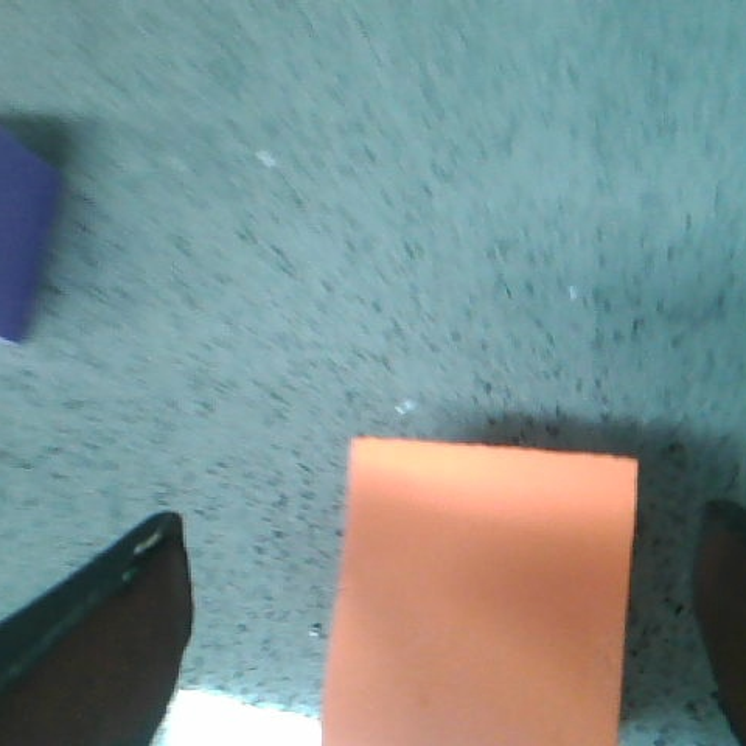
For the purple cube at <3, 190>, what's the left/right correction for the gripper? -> Roughly 13.6 centimeters to the left for the purple cube at <3, 190>.
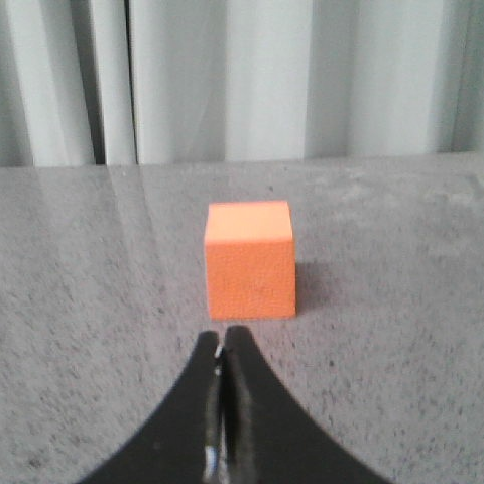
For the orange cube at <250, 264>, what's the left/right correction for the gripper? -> Roughly 1.5 centimeters to the right for the orange cube at <250, 264>.
